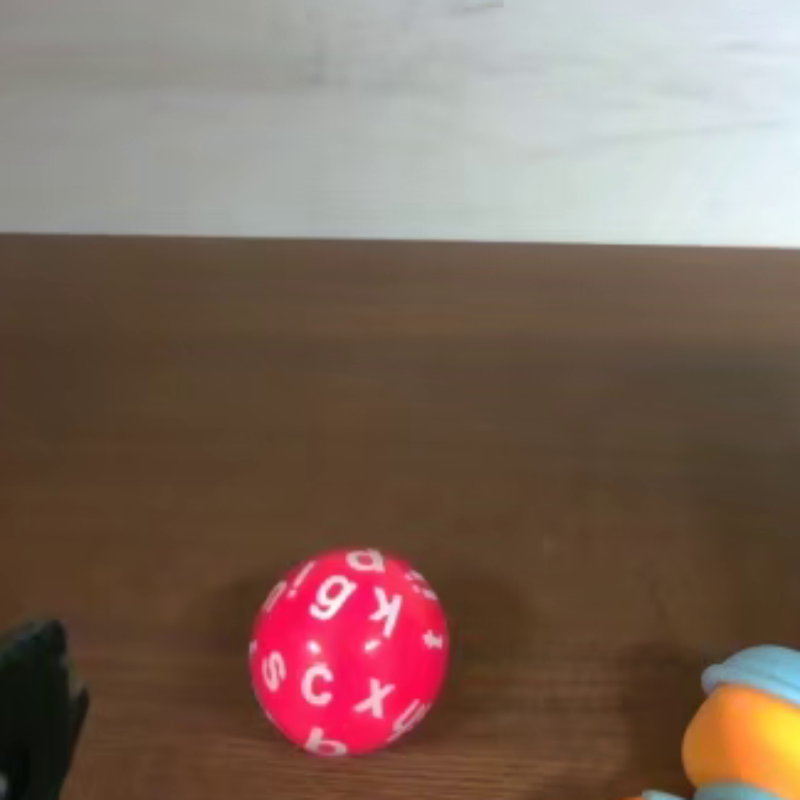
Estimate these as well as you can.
If the image were rotated 180 degrees, which side of the ball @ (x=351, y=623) would the blue cap @ (x=769, y=667) be on, left or right?
=> left
Suppose the blue cap @ (x=769, y=667) was the goal and the gripper had been traveling to the right as the camera sees it. Has it overshot or stopped short?
=> stopped short
